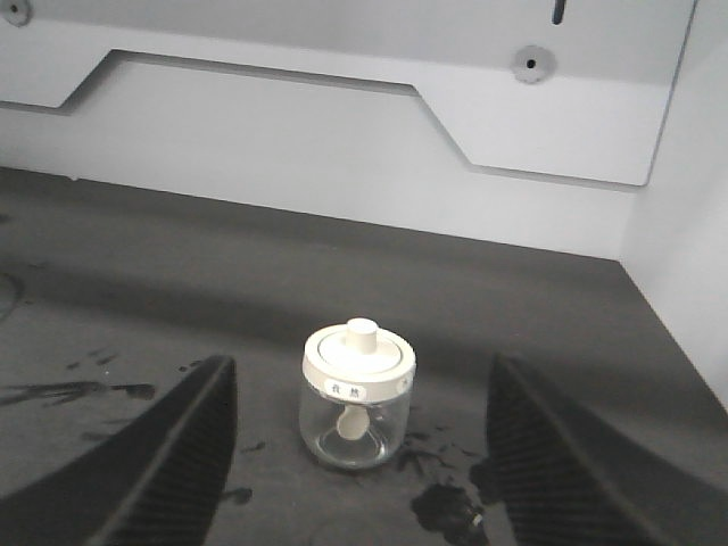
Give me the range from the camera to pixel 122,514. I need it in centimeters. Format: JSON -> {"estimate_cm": 6.3}
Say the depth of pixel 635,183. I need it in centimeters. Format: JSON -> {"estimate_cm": 85.2}
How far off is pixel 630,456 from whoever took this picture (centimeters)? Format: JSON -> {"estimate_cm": 7.8}
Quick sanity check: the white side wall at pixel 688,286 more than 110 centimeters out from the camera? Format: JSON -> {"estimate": false}
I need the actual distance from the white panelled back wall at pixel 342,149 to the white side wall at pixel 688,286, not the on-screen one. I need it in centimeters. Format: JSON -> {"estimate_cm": 54.1}
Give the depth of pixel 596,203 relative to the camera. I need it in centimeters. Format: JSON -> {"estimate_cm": 88.8}
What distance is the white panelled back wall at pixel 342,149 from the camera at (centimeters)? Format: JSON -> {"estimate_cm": 93.1}
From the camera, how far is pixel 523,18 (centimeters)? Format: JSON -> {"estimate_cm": 79.9}
